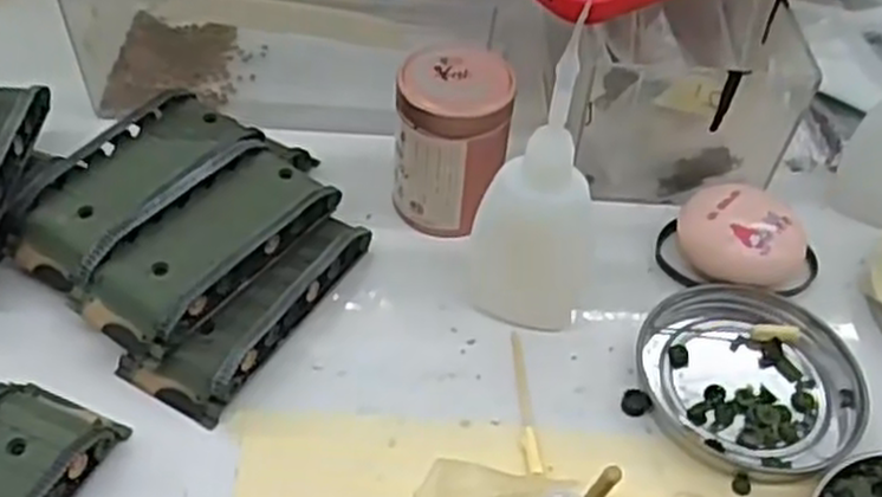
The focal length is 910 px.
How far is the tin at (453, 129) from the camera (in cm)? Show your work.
Opposite edges: (456, 45), (450, 237)
True size ≈ 7.6 cm
Apparent size = √((456 − 450)² + (237 − 45)²) = 192 px
Distance = focal length × true size ÷ apparent size = 910 × 7.6 ÷ 192 = 36.0 cm
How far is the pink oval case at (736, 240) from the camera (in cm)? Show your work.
Opposite edges: (655, 246), (818, 262)
True size ≈ 6.5 cm
Apparent size = √((818 − 655)² + (262 − 246)²) = 164 px
Distance = focal length × true size ÷ apparent size = 910 × 6.5 ÷ 164 = 36.1 cm
